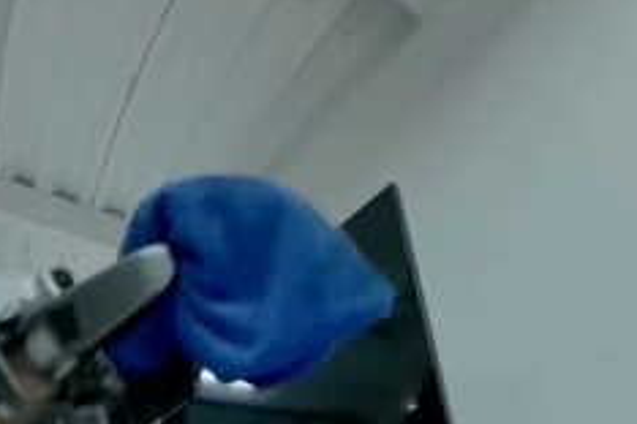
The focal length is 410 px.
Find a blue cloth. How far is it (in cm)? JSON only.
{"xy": [276, 286], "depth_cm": 22.0}
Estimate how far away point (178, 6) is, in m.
1.197
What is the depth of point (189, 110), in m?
1.561
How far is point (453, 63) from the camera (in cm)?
103.1
